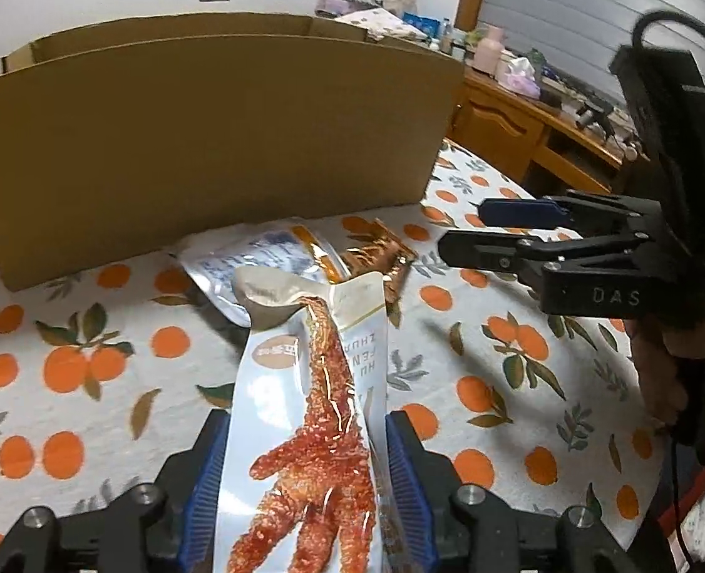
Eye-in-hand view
measured depth of the cardboard box seen at (202, 137):
17.1 cm
measured depth of the chicken-foot snack pack seen at (308, 469):
10.3 cm
measured depth of point (320, 444):
11.0 cm
measured depth of the orange-print bed cover seen at (2, 381):
11.9 cm
measured depth of point (22, 366):
12.9 cm
measured depth of point (332, 53):
17.4 cm
